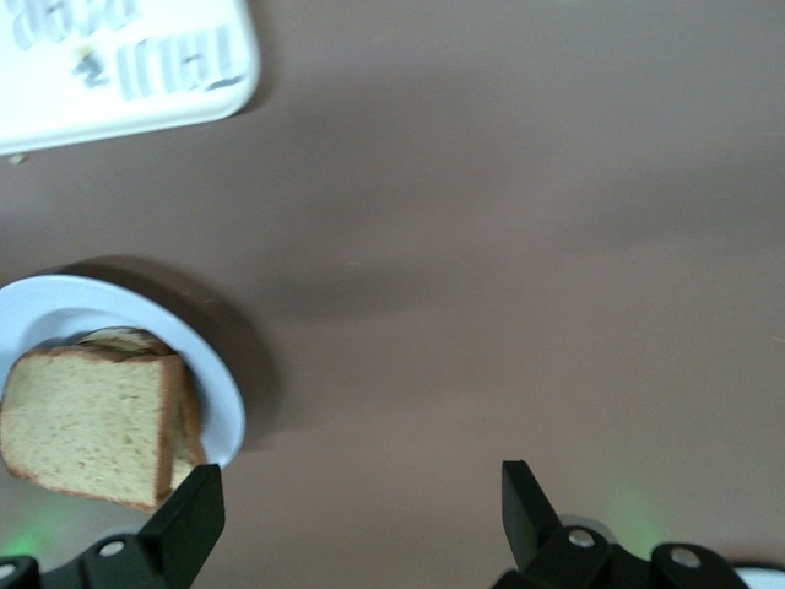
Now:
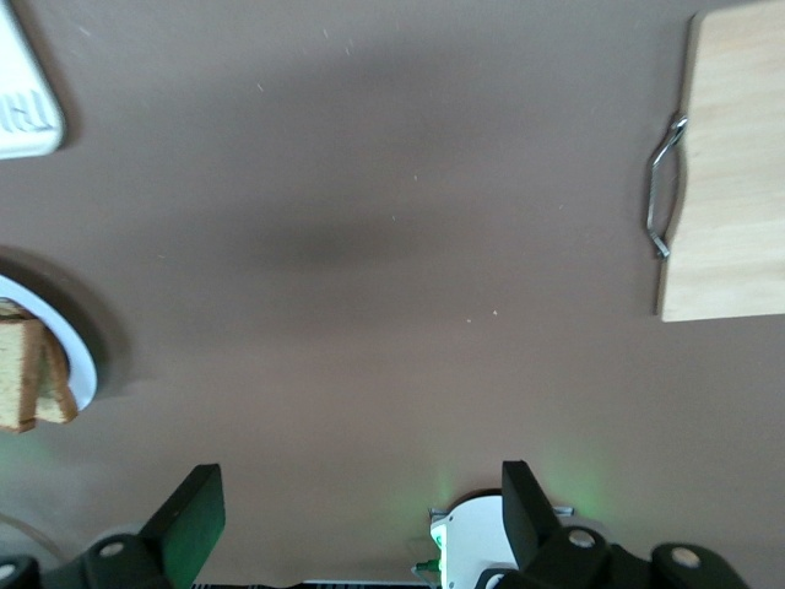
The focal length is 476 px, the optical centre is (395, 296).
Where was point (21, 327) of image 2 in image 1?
[159, 365]
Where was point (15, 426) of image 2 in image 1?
[150, 503]
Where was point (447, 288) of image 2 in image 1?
[763, 292]
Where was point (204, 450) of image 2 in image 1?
[354, 517]
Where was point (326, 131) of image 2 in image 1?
[651, 66]
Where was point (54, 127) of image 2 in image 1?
[243, 77]
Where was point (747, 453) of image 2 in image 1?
out of view
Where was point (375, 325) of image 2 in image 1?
[641, 347]
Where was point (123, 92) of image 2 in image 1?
[350, 21]
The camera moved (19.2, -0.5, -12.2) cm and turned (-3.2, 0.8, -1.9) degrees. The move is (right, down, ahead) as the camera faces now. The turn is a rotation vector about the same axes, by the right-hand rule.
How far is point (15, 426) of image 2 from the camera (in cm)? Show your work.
In image 1: (150, 503)
Lens distortion: small
With the camera's turn undone = (150, 503) rotated by (3.2, -0.8, 1.9) degrees = (141, 465)
Disparity in x = 141 − 15 = 126 px
Pixels from centre = 141 − 395 = -254 px
Depth = (focal length × move right − pixels from centre × move ahead) ÷ disparity = (476 × 19.2 − (-254) × (-12.2)) ÷ 126 = (9139.2 − 3098.8) ÷ 126 = 6040.4 ÷ 126 = 47.9 cm
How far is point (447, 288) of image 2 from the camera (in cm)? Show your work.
In image 1: (763, 292)
Lens distortion: small
With the camera's turn undone = (763, 292) rotated by (3.2, -0.8, 1.9) degrees = (753, 278)
Disparity in x = 753 − 447 = 306 px
Pixels from centre = 753 − 395 = 358 px
Depth = (focal length × move right − pixels from centre × move ahead) ÷ disparity = (476 × 19.2 − 358 × (-12.2)) ÷ 306 = (9139.2 − (-4367.6)) ÷ 306 = 13506.8 ÷ 306 = 44.1 cm
